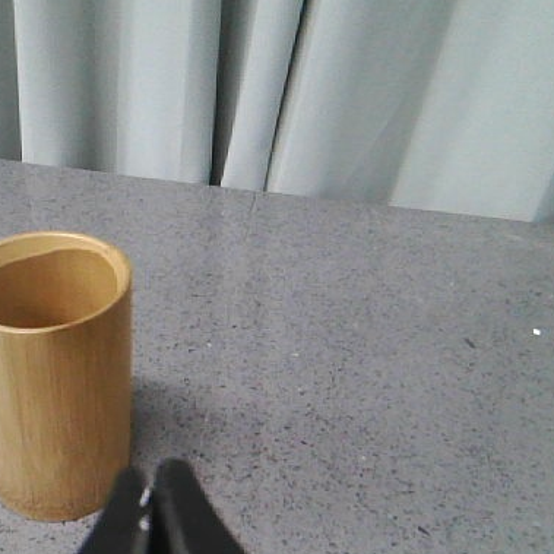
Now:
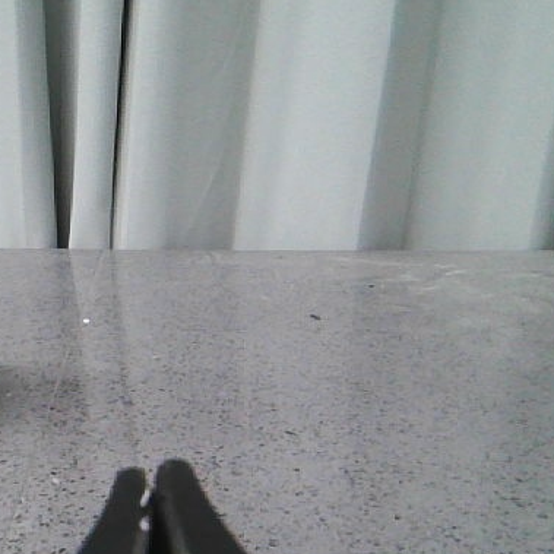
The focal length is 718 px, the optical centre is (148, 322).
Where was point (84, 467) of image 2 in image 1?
hidden
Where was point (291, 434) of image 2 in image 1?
[423, 532]
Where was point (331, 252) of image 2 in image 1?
[503, 223]
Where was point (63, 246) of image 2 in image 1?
[216, 182]
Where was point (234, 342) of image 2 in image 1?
[381, 375]
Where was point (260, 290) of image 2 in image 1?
[417, 286]
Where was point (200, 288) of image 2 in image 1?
[354, 276]
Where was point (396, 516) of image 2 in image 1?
out of view
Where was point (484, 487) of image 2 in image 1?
out of view
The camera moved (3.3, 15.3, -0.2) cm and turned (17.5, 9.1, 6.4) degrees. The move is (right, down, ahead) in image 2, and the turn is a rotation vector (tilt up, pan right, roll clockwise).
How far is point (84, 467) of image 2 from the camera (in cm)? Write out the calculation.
In image 1: hidden, so can't triangulate
Depth by eye ≈ 32.2 cm
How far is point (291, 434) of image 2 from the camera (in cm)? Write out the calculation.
In image 1: (423, 532)
Lens distortion: small
With the camera's turn undone = (423, 532) rotated by (-17.5, -9.1, -6.4) degrees = (363, 752)
Parallax in y = 752 - 434 = 318 px
Pixels from centre = 752 - 322 = 430 px
Depth = (focal length × move down - pixels from centre × move ahead) / parallax = (718 × 15.3 - 430 × (-0.2)) / 318 = (10985.4 - (-86)) / 318 = 11071.4 / 318 = 34.8 cm
